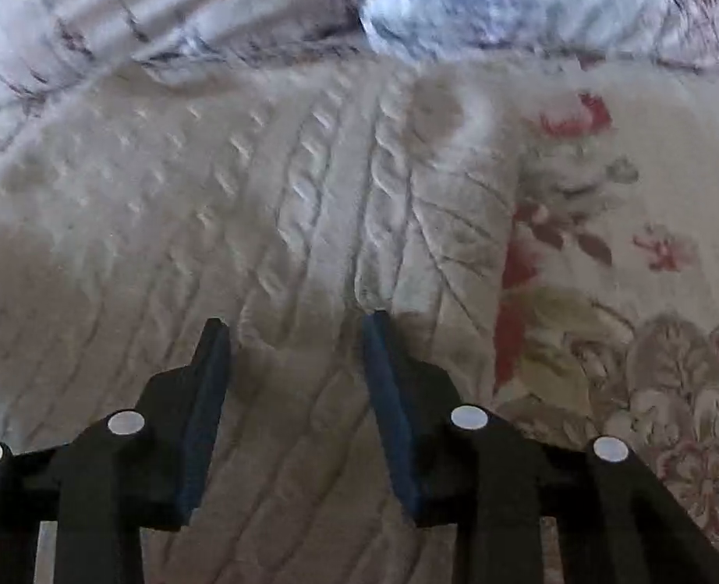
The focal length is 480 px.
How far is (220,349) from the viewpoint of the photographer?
11.1cm

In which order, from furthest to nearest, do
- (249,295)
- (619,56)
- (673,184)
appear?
(619,56)
(673,184)
(249,295)

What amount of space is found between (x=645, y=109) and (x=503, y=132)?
0.135 m

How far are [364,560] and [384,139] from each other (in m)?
0.127

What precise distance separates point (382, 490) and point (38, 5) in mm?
383

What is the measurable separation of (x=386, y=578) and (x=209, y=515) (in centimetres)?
4.6

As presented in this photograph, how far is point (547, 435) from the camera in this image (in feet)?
0.462

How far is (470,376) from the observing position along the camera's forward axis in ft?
0.360

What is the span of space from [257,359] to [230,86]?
13.5 centimetres

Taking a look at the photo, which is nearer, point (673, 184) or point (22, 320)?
point (22, 320)

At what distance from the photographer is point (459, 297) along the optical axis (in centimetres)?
11.9

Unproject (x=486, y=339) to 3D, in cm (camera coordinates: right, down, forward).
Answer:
(3.1, 1.2, 11.4)

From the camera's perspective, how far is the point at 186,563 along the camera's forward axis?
102 mm

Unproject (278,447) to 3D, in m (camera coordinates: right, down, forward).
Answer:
(-0.019, 0.040, 0.115)

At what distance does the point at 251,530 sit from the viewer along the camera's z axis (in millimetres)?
105

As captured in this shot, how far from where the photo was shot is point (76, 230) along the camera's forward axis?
15.4cm

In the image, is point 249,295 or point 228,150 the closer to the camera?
point 249,295

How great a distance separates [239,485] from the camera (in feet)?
0.366

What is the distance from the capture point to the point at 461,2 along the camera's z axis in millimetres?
235

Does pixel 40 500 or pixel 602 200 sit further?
pixel 602 200

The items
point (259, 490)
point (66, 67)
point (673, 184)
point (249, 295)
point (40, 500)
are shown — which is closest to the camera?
point (40, 500)

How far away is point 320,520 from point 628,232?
0.161 meters

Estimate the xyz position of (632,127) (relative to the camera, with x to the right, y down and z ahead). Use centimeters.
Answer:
(14.6, -7.8, 21.3)
